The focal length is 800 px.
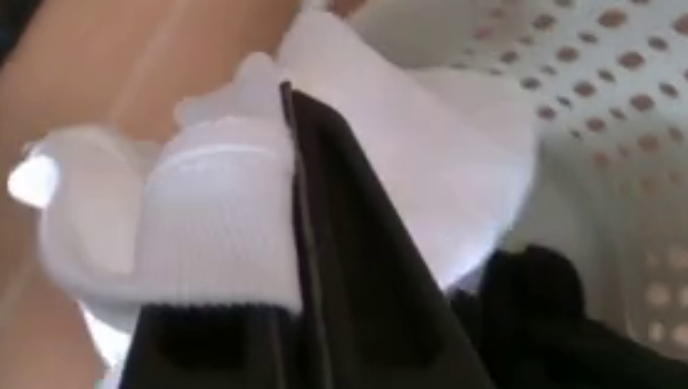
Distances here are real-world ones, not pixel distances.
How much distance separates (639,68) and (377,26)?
21.7 cm

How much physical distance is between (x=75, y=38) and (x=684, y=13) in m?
0.516

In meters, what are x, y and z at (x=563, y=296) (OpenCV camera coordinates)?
(0.189, 0.088, 0.755)

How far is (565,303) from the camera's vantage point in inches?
29.28

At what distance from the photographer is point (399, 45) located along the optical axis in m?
0.567

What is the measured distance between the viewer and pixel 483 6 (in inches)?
22.94

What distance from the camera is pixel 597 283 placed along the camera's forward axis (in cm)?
78.0

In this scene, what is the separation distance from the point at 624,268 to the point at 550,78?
19.4cm

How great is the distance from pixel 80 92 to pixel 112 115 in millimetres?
38

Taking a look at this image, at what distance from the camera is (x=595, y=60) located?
63.5cm

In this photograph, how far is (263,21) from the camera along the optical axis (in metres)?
0.790

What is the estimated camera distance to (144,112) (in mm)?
752

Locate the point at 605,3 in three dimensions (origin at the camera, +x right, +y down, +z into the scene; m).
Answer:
(0.171, -0.128, 0.565)

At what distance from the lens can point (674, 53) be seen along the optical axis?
58.2 cm

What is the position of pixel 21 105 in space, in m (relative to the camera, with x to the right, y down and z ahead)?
(-0.307, -0.084, 0.730)

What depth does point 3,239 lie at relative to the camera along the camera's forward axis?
2.330 ft

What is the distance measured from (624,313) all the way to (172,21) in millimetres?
490
